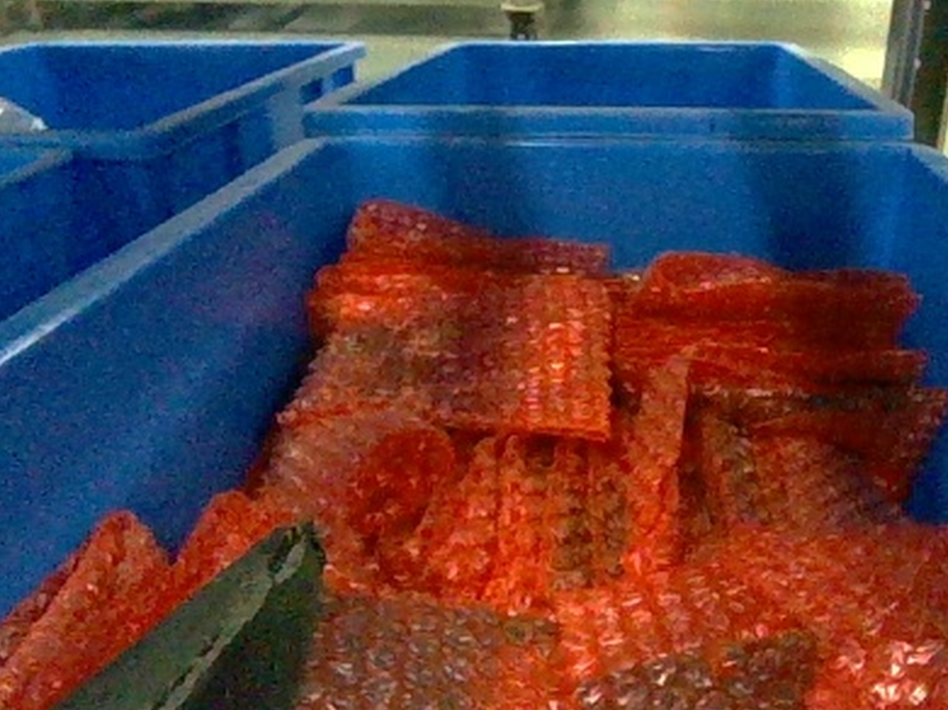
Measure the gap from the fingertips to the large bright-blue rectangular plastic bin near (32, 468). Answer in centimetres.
24.2
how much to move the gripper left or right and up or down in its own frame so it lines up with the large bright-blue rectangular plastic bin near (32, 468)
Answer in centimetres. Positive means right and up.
[-17.5, -9.7]
